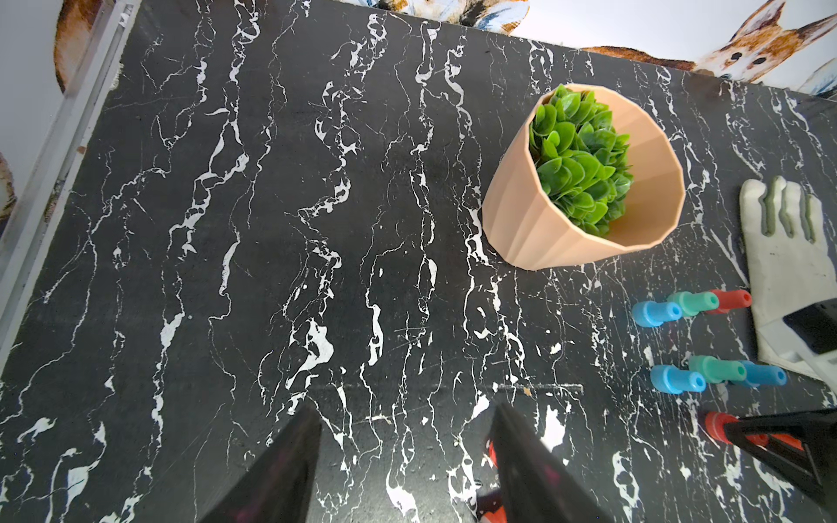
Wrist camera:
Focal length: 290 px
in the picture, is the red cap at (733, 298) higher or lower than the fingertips higher
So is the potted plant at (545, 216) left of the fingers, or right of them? right
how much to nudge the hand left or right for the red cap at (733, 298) right by 35.1 centimeters
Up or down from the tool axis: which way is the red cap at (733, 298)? down
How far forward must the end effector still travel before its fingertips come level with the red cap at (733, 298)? about 19.9 centimeters
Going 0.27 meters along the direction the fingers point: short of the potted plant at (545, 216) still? no
